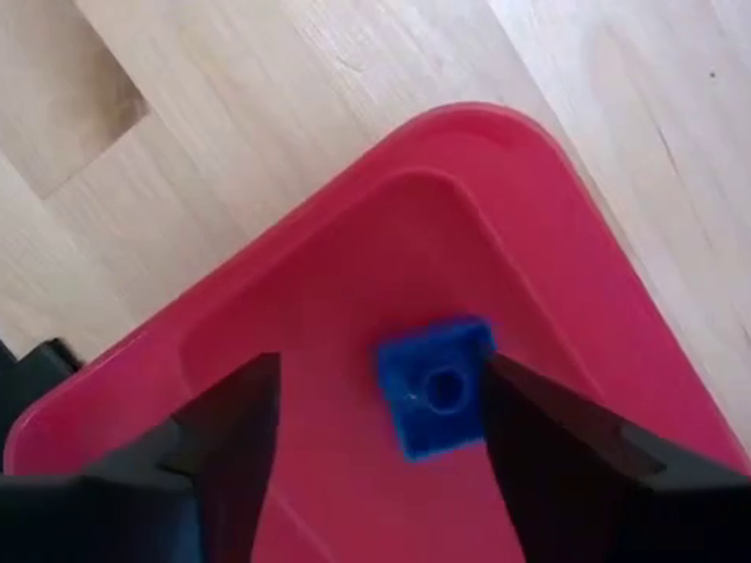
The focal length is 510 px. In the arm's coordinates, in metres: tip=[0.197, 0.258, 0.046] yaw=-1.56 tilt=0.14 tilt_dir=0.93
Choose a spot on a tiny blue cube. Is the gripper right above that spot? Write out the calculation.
Tiny blue cube: at (437, 385)
Going straight down, the gripper lands at: (384, 300)
Offset right in the image ≈ 0.016 m
Offset up in the image ≈ -0.018 m
Image right, in the arm's axes = (cos(yaw), sin(yaw)) = (cos(-1.56), sin(-1.56)) = (0.011, -1.000)
Image up, in the arm's axes = (-sin(yaw), cos(yaw)) = (1.000, 0.011)
Move = offset right × image right + offset up × image up = 0.016 × (0.011, -1.000) + (-0.018) × (1.000, 0.011) = (-0.018, -0.016) m
Target = tip + move = (0.197, 0.258) + (-0.018, -0.016) = (0.179, 0.242) m
Distance to move = √((-0.018)² + (-0.016)²) = 0.024 m
Lined up (within 0.02 m)? 0.024 ≥ 0.02, so no
